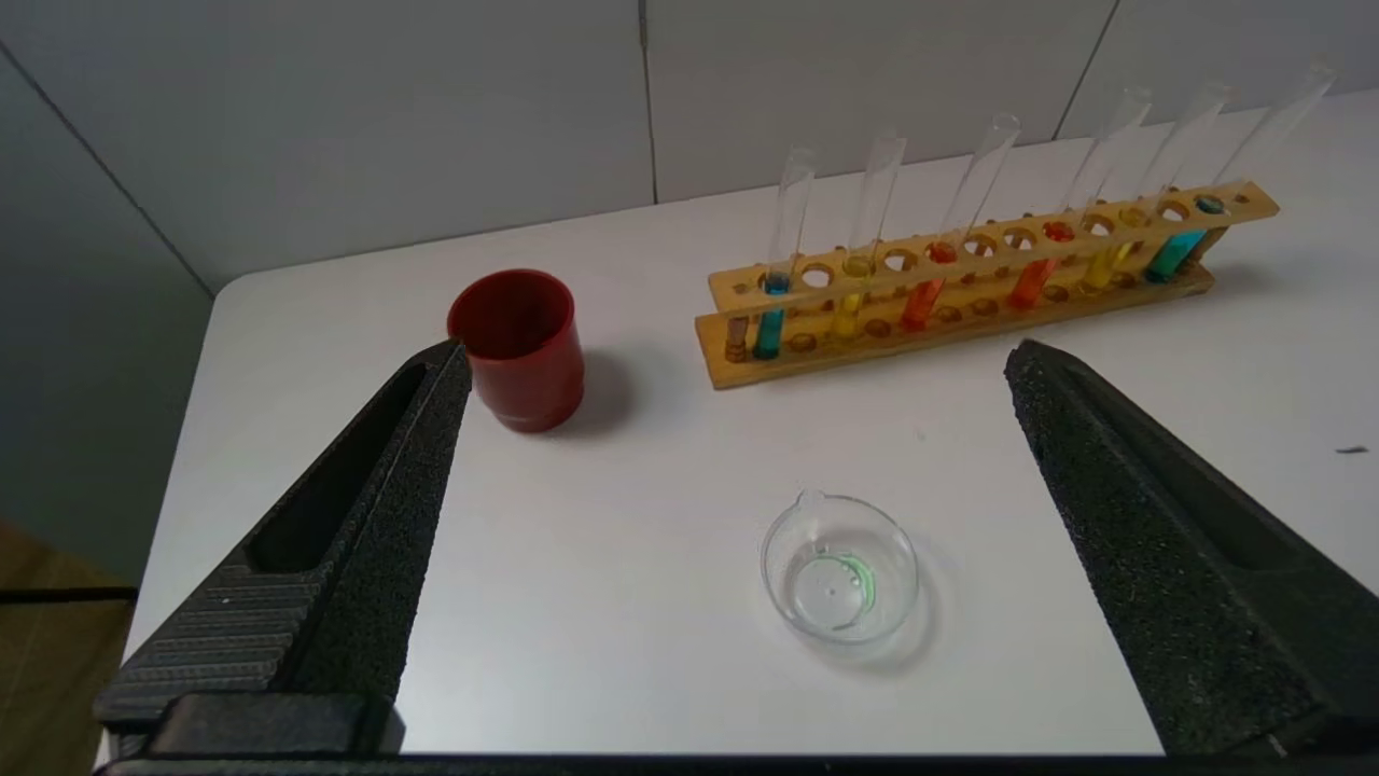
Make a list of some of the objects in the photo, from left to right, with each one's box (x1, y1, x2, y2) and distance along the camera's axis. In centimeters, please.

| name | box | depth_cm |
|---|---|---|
| red cup | [447, 269, 584, 432] | 50.3 |
| wooden test tube rack | [695, 183, 1280, 389] | 53.4 |
| glass test tube | [833, 129, 906, 338] | 38.9 |
| glass test tube | [901, 113, 1020, 331] | 40.3 |
| glass test tube | [1120, 81, 1229, 282] | 54.0 |

